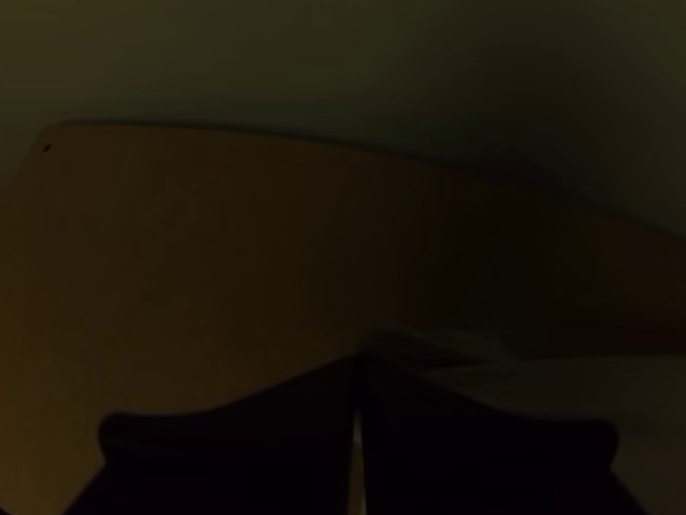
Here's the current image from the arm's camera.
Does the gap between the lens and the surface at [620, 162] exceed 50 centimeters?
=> no
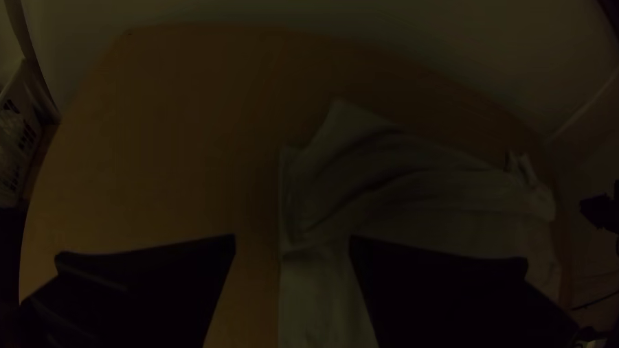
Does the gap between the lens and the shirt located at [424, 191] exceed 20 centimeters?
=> yes
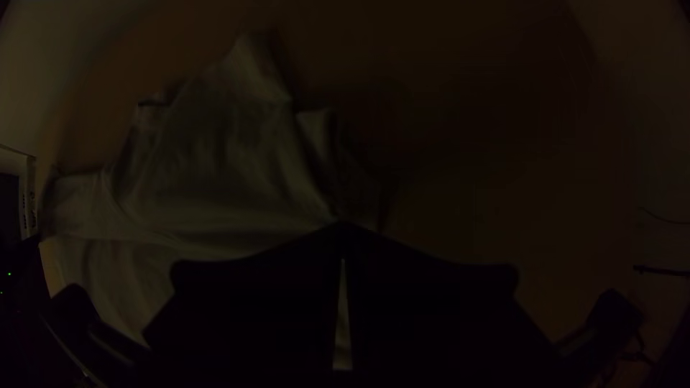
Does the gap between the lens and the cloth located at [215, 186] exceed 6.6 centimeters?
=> yes
